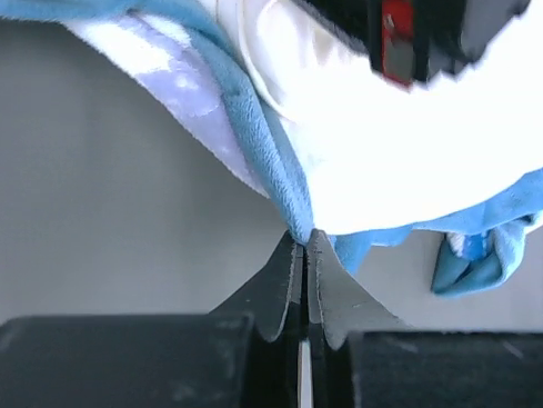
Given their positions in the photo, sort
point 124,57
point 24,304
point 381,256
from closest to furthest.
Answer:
point 124,57
point 24,304
point 381,256

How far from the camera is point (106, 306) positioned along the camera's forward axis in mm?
202

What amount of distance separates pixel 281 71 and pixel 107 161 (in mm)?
99

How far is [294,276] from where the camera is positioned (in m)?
0.102

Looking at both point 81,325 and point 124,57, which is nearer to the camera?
point 81,325

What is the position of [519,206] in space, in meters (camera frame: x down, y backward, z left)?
(0.001, -0.262, -0.157)

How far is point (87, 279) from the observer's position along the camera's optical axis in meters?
0.198

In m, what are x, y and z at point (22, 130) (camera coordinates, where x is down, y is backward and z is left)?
(-0.031, -0.185, 0.104)

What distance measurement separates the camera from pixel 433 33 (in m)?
0.081

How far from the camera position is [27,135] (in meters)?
0.186

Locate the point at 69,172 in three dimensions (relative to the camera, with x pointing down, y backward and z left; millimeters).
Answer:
(-14, -194, 89)

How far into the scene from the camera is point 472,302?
339 mm

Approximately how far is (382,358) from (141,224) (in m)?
0.192

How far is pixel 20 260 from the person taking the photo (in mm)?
185

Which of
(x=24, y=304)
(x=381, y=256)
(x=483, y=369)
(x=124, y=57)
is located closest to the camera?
(x=483, y=369)

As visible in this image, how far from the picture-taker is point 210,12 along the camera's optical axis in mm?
150

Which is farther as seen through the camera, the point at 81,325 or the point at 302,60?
the point at 302,60

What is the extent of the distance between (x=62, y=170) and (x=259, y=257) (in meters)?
0.106

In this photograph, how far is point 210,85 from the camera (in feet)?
0.478

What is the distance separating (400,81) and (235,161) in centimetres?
6.9

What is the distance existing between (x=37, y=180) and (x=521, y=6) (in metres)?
0.186

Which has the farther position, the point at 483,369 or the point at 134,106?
the point at 134,106

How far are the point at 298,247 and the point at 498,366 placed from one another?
0.097 metres
